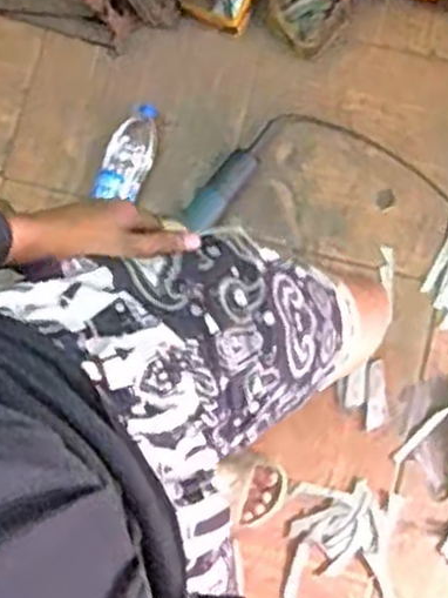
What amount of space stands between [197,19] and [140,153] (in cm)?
26.7

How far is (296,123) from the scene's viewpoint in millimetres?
1505

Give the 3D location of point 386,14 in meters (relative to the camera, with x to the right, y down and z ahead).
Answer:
(0.293, -0.513, 1.468)

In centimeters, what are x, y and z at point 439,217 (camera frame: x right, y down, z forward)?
(38.3, -14.5, 147.7)

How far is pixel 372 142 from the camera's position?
1.502 metres

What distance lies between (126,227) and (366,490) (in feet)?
3.020

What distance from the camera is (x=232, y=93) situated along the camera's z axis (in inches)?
59.32

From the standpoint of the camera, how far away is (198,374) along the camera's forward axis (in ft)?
2.039

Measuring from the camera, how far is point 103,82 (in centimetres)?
152.5

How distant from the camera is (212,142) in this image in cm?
151.9

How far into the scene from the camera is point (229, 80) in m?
1.507

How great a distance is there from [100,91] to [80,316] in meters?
1.022

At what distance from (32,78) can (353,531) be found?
3.216 ft

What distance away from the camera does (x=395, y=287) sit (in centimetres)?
147.6

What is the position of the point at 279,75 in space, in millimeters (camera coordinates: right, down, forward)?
(101, -404, 1498)

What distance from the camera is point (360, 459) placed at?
1465 mm
